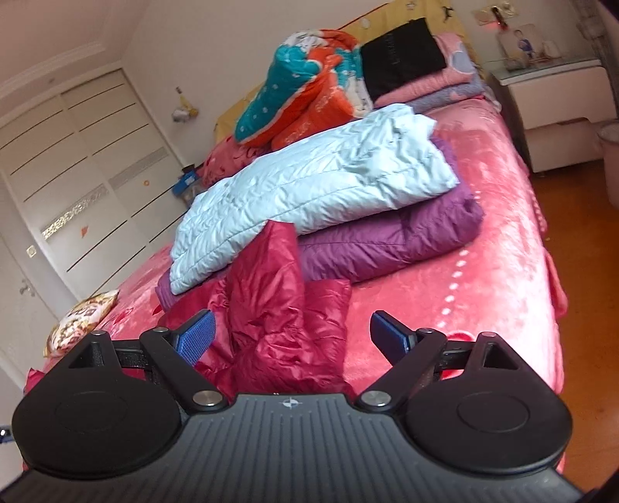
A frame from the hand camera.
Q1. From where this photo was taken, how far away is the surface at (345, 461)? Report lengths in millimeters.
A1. approx. 40 mm

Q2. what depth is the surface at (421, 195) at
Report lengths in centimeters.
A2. approx. 27.1 cm

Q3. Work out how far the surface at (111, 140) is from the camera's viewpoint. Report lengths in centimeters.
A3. approx. 214.5 cm

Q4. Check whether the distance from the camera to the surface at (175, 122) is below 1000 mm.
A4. no

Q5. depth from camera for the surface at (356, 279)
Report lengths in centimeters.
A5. approx. 31.3 cm

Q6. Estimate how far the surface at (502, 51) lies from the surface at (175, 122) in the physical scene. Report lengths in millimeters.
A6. approx. 2573 mm

